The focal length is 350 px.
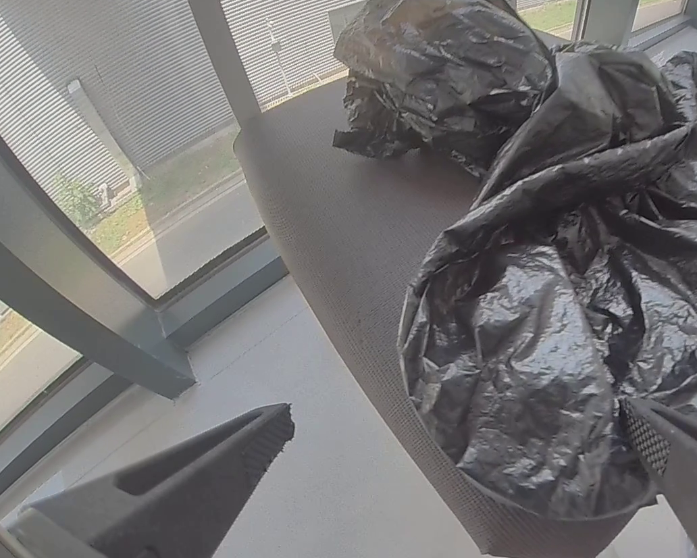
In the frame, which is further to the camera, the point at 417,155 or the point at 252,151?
the point at 252,151

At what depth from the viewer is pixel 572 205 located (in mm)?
126

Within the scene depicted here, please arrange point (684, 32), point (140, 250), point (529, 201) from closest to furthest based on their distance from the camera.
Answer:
point (529, 201) → point (140, 250) → point (684, 32)

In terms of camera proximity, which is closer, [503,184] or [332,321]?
[503,184]

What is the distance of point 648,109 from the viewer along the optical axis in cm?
11.3

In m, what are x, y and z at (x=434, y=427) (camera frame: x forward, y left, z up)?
(0.100, -0.024, -0.045)

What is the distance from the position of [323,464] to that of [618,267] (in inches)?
21.24

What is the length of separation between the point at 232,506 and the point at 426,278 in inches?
3.54

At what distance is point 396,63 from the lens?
0.162 m

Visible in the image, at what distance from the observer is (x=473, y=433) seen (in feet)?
0.307

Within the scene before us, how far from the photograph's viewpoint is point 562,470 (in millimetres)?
79

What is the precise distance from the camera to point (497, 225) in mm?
121

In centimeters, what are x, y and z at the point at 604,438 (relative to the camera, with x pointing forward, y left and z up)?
(7.6, -6.7, -4.7)

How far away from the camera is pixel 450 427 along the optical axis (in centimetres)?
9.7

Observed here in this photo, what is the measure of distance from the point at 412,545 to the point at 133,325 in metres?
0.548

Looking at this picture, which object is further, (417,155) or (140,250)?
(140,250)

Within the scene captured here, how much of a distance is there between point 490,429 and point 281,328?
61.3 cm

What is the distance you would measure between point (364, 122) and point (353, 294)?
10.9cm

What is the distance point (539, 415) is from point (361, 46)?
19.9cm

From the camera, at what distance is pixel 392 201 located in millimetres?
193

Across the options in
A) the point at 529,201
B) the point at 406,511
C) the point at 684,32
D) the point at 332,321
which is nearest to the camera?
the point at 529,201

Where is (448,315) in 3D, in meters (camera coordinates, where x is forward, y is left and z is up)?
(0.116, -0.033, -0.013)

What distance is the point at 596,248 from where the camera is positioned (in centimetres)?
12.2
